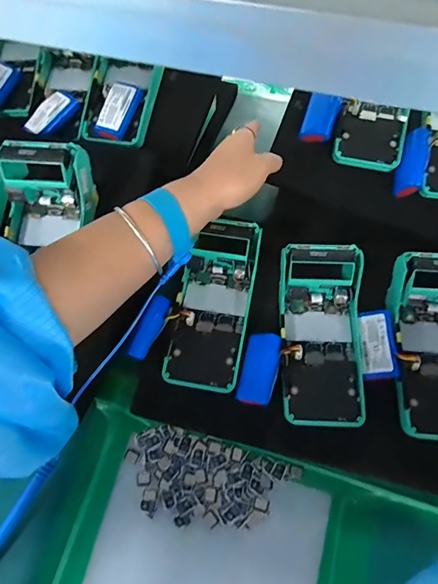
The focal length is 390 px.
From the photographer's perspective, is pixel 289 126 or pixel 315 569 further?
pixel 289 126

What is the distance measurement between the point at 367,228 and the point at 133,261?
31.0cm

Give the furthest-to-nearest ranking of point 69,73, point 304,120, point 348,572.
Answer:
point 69,73 → point 304,120 → point 348,572

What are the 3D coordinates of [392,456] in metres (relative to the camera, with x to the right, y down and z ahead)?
(0.176, 0.167, 0.393)

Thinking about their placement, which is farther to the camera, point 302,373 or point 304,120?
point 304,120

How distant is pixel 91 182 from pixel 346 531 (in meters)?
0.408

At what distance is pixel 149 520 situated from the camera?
13.96 inches

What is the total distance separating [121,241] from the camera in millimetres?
304

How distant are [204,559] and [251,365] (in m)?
0.174

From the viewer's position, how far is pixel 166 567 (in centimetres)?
34.1

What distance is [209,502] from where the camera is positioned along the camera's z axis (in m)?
0.359

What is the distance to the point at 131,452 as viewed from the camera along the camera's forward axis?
38.2cm

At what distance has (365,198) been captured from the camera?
46.9 centimetres

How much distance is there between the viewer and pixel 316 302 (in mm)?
394

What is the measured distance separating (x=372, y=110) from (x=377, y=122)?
1.8cm

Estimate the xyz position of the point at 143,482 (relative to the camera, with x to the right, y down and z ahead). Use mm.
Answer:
(-73, 182, 370)

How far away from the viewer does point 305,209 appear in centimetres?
48.9

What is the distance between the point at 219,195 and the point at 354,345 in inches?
7.77

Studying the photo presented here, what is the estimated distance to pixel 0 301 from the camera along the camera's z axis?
0.759 feet

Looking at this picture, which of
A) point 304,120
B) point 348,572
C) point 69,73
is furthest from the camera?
point 69,73

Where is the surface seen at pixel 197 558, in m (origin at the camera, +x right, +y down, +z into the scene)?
(-0.019, 0.237, 0.344)

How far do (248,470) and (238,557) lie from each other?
71 millimetres

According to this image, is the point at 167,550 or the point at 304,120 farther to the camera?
the point at 304,120
